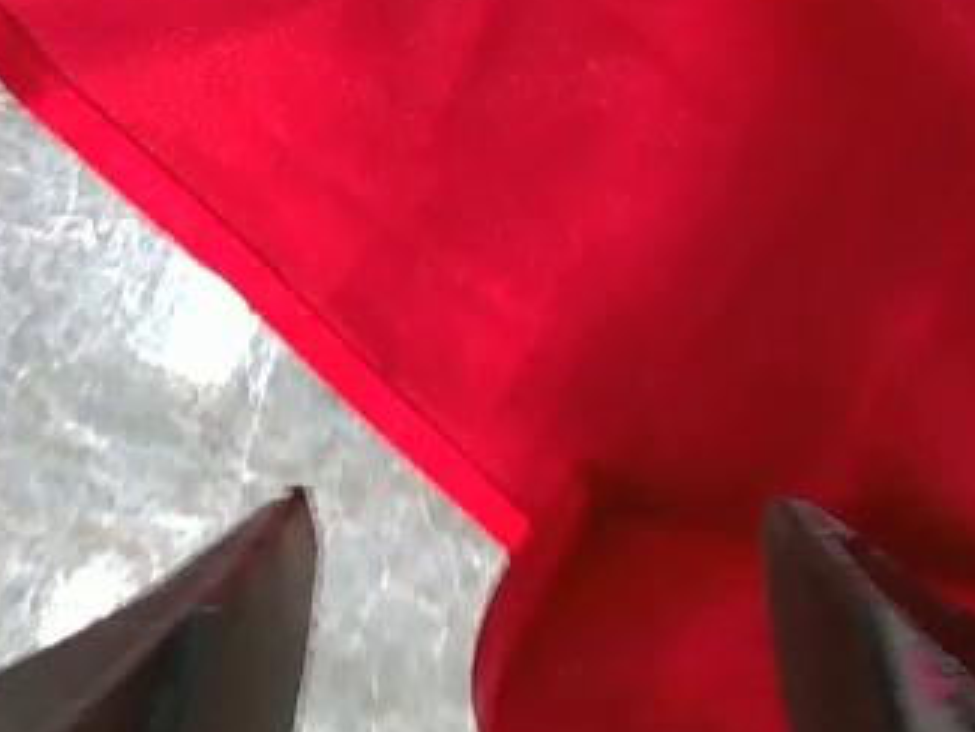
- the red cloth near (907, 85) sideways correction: right by 2.1 inches
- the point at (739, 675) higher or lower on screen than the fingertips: lower
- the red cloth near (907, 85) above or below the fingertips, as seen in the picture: above
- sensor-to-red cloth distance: 6.6 inches
